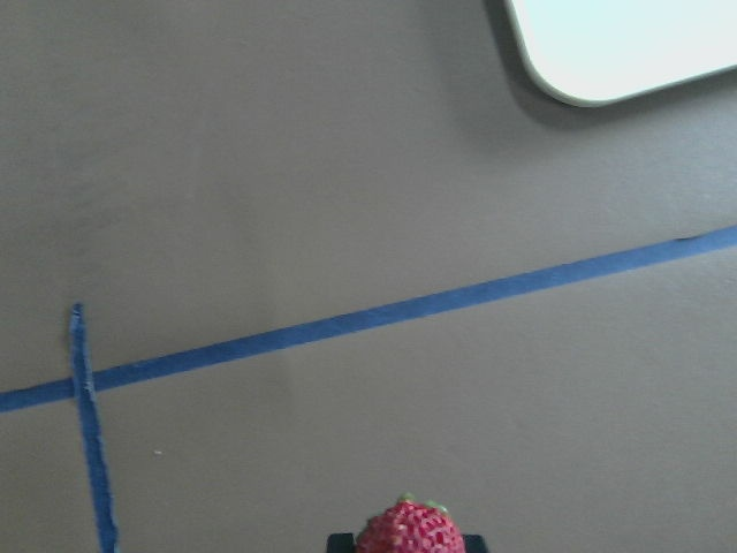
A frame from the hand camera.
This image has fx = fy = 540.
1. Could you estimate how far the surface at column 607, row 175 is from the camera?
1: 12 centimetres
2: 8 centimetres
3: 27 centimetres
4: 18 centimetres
3
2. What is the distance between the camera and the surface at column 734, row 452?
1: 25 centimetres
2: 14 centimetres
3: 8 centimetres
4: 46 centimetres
1
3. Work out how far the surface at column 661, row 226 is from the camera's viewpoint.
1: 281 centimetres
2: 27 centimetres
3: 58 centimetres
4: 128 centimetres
2
